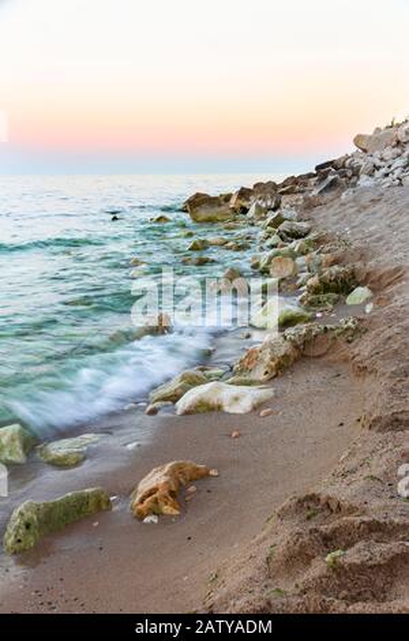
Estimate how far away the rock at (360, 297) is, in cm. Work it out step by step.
Opposite edges: (347, 305), (367, 287)
Physical span ≈ 26.5 cm
Apparent span = sqrt((367 - 347)^2 + (305 - 287)^2) = 27 px
Focal length ≈ 610 px
Depth = focal length * physical span / apparent span = 610 * 26.5 / 27 = 598.7 cm
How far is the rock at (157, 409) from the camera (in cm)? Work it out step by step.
Opposite edges: (144, 411), (173, 405)
Physical span ≈ 20.5 cm
Apparent span = sqrt((173 - 144)^2 + (411 - 405)^2) = 30 px
Depth = focal length * physical span / apparent span = 610 * 20.5 / 30 = 416.8 cm
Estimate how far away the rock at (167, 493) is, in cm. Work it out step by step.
Opposite edges: (193, 461), (139, 519)
Physical span ≈ 37.2 cm
Apparent span = sqrt((193 - 139)^2 + (519 - 461)^2) = 79 px
Depth = focal length * physical span / apparent span = 610 * 37.2 / 79 = 287.2 cm
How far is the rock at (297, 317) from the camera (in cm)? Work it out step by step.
Opposite edges: (278, 324), (310, 314)
Physical span ≈ 32.5 cm
Apparent span = sqrt((310 - 278)^2 + (324 - 314)^2) = 34 px
Depth = focal length * physical span / apparent span = 610 * 32.5 / 34 = 583.1 cm
